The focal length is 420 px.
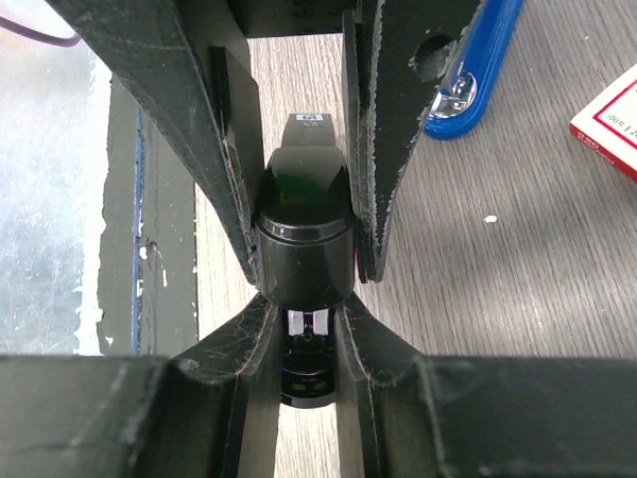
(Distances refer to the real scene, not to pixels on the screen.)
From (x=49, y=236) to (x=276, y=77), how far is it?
0.267 metres

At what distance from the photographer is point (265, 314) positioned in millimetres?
107

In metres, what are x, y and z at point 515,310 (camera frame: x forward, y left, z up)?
(0.184, -0.088, -0.032)

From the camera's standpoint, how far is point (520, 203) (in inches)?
7.61

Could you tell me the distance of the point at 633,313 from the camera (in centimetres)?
16.4

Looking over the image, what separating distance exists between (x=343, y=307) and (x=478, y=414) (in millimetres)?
83

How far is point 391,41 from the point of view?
0.074m

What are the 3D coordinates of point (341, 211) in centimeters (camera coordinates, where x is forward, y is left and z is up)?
(10.9, -0.6, 0.7)

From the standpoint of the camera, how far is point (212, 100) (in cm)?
8.5

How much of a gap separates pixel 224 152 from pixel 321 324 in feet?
0.186

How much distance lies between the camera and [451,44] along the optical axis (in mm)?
76

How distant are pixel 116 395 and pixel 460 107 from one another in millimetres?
211

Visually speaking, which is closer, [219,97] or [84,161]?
[219,97]

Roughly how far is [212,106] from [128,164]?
0.979ft

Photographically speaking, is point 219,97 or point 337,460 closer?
point 337,460

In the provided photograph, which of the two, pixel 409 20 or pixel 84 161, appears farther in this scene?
pixel 84 161

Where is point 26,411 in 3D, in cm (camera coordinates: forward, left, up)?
(3.1, 2.2, -1.3)

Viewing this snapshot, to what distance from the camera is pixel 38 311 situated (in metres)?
0.367

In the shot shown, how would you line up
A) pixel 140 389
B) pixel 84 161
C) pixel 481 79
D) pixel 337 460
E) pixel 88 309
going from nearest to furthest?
pixel 140 389 → pixel 337 460 → pixel 481 79 → pixel 88 309 → pixel 84 161

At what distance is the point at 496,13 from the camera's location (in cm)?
21.0

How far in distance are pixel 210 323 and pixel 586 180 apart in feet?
0.729

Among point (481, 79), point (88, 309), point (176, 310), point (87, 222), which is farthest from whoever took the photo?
point (87, 222)

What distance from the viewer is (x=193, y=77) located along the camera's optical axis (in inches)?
3.09
